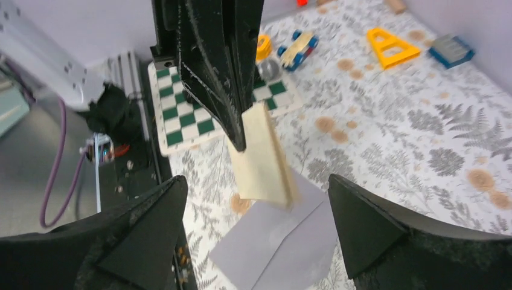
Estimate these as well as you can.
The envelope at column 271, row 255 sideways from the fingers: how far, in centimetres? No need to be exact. 2 cm right
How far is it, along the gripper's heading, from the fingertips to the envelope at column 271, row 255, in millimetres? 60 mm
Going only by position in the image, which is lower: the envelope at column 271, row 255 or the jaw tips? the envelope at column 271, row 255
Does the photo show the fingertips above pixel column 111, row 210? yes
